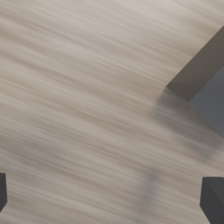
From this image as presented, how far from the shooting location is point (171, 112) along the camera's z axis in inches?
8.36

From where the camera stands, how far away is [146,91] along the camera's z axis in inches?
8.19

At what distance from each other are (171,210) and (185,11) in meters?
0.162

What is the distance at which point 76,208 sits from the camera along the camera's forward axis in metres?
0.232

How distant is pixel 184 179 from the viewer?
0.227 metres

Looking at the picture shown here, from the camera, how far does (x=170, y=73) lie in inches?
8.06

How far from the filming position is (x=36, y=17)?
7.62 inches

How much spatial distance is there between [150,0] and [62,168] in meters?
0.146

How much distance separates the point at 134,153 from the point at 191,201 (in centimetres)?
6.6

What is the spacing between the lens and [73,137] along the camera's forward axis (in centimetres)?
21.6

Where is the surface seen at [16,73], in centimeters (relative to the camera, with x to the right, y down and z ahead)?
(-7.2, -2.9, 20.3)

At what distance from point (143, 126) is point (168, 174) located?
47 millimetres

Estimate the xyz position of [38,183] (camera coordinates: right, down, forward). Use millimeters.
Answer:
(-62, 60, 226)

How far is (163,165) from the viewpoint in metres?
0.223

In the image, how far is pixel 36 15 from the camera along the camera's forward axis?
193 mm

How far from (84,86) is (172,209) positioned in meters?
0.130

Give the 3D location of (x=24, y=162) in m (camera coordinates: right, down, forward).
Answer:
(-0.072, 0.041, 0.221)
